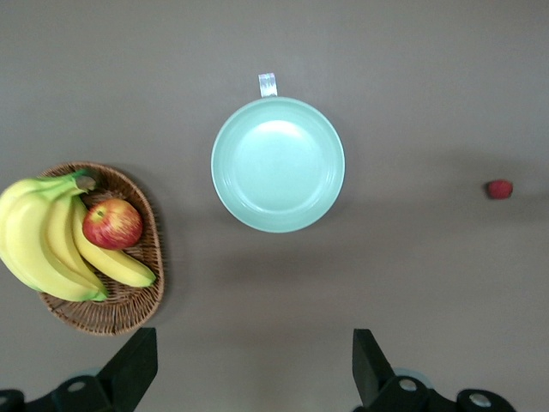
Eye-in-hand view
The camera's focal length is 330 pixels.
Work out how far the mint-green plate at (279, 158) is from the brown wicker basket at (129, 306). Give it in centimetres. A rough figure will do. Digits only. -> 35
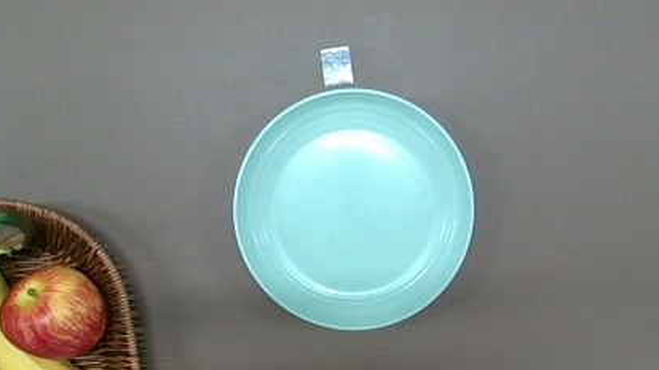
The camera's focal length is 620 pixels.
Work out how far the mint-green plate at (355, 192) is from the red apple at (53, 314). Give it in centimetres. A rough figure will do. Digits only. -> 26
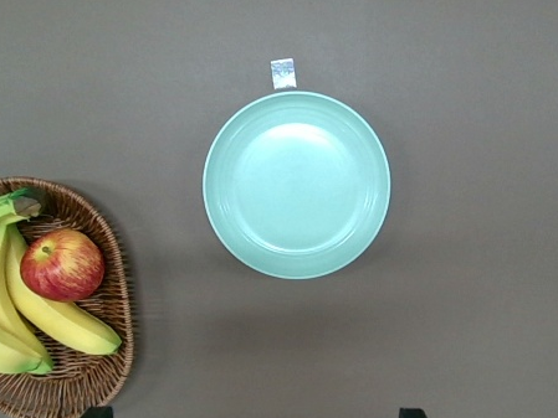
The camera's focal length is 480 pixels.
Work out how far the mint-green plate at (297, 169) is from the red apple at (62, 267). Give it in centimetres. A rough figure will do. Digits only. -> 26
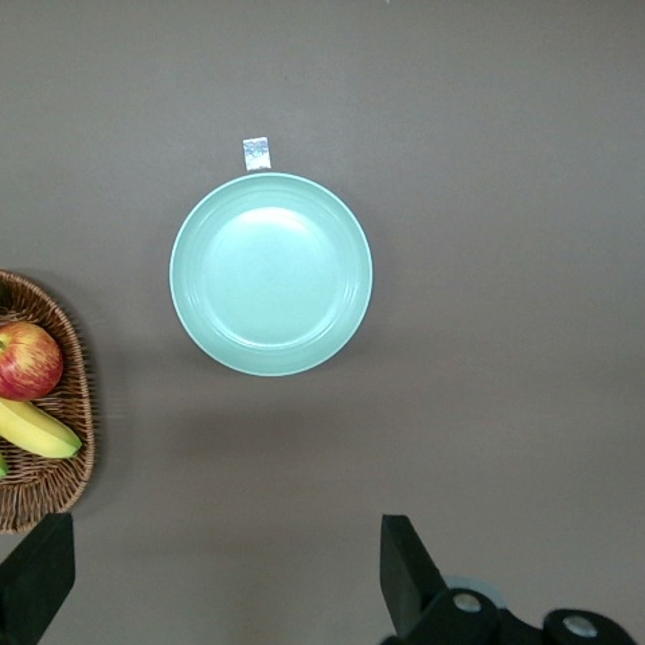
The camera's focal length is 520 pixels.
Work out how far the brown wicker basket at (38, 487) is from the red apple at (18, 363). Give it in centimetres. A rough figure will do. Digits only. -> 16
